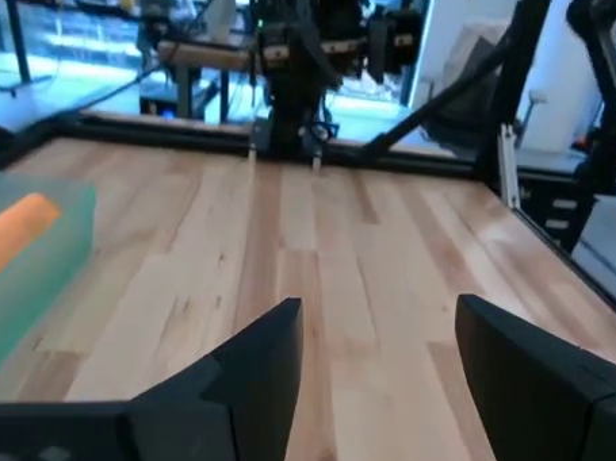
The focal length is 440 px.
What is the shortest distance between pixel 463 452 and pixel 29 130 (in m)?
0.694

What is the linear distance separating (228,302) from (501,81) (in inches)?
24.52

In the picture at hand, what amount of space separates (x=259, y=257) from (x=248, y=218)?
0.093 metres

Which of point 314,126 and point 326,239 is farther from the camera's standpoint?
point 314,126

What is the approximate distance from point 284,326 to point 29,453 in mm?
52

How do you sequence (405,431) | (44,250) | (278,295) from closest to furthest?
(405,431) → (44,250) → (278,295)

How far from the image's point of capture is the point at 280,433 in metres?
0.083

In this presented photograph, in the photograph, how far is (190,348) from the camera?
0.339m

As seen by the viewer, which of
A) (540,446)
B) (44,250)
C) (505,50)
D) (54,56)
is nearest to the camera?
(540,446)

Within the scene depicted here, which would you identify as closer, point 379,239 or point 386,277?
point 386,277

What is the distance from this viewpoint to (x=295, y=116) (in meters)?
0.726

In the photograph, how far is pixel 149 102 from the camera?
222.1 centimetres

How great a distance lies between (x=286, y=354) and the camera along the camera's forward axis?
3.31 inches

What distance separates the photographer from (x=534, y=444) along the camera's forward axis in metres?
0.068

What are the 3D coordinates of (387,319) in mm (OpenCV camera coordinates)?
(74, 83, 400)

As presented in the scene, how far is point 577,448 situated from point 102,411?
6.0 centimetres

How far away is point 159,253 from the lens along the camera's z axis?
1.488 feet

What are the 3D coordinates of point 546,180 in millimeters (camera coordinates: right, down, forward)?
(451, -95, 799)

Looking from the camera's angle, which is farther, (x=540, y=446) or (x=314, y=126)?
(x=314, y=126)

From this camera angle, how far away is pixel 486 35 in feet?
9.532

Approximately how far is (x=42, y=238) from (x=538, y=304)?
0.464 meters

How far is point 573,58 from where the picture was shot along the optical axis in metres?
3.478

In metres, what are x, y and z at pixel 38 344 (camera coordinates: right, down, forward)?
(-0.194, 0.082, 0.325)
